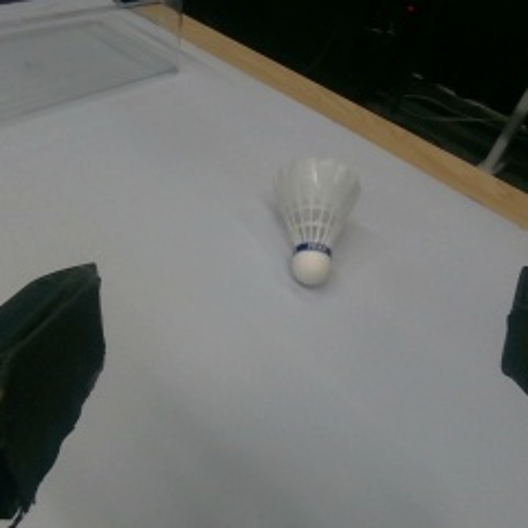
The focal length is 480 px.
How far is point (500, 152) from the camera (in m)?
1.855
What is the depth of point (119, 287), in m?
0.292
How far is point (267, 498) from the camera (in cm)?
21.9
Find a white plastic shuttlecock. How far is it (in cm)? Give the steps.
Pixel: (315, 183)
Edges: (317, 159), (317, 284)
Size in the image = 284 - 159 = 125 px
Real size: about 8.4 cm
Depth = focal length * real size / size in the image = 480 * 8.4 / 125 = 32.3 cm
